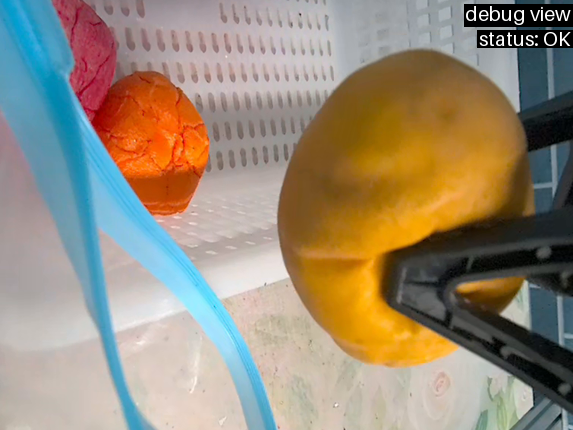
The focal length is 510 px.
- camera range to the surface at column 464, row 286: 0.115 m
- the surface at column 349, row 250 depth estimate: 0.115 m
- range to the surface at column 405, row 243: 0.113 m
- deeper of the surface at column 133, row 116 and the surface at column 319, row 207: The surface at column 133, row 116
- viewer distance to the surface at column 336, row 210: 0.117 m
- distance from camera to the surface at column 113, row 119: 0.203 m
